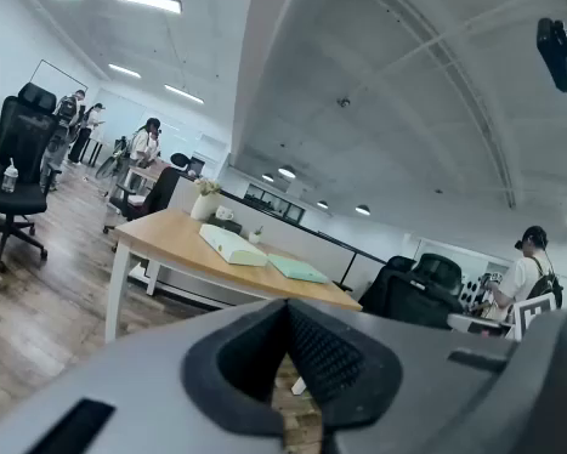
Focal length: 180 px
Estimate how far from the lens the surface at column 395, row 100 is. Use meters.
2.341 m
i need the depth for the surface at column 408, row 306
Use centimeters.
89.5 cm
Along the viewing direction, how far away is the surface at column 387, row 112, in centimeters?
268.1 cm
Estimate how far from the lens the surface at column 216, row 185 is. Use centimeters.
117.9 cm
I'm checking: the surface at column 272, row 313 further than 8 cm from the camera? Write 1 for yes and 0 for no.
1
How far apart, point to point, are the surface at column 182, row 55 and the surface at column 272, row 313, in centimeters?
525.3 cm
